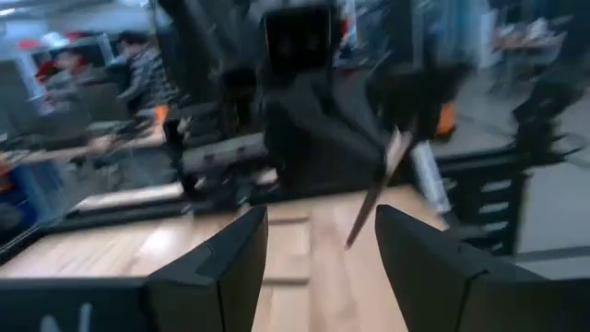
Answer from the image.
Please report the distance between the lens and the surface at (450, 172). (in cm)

53.8 cm

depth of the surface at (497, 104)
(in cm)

352.5 cm

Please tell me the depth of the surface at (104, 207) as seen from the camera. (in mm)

641 mm

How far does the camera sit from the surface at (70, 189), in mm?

2723 mm

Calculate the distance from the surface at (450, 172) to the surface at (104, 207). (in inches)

27.8 in

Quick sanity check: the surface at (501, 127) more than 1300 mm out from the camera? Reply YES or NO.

YES

